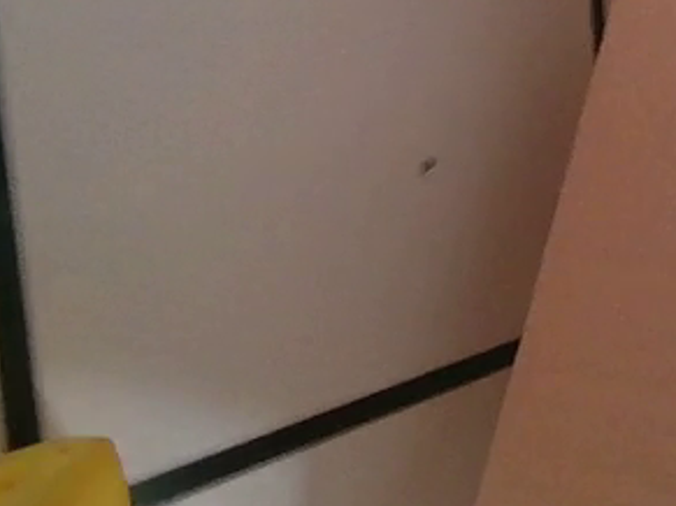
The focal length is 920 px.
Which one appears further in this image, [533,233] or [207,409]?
[533,233]

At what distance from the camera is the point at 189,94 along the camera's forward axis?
0.354ft

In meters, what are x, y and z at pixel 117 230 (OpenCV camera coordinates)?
(-0.024, -0.003, 0.105)

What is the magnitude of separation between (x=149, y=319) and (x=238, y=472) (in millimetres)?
23

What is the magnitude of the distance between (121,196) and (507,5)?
0.067 m

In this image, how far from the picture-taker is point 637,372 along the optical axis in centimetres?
10.2

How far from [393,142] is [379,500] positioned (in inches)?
1.93

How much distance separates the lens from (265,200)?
115mm

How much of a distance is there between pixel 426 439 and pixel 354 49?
0.185 ft

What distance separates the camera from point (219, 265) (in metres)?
0.112

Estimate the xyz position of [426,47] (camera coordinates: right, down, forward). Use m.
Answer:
(0.012, -0.029, 0.128)

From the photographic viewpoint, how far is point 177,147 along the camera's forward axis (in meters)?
0.108

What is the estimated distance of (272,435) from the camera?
0.392ft

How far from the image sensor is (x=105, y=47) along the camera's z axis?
0.101 meters

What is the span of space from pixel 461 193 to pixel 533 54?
0.027m

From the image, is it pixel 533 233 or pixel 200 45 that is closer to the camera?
pixel 200 45

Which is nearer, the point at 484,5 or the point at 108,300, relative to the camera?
the point at 108,300

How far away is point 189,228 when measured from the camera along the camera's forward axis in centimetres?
11.0

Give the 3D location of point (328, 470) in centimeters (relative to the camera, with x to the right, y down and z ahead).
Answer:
(-0.1, 2.8, 12.5)

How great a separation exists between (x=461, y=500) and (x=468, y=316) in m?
0.027

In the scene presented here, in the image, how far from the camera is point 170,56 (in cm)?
10.6
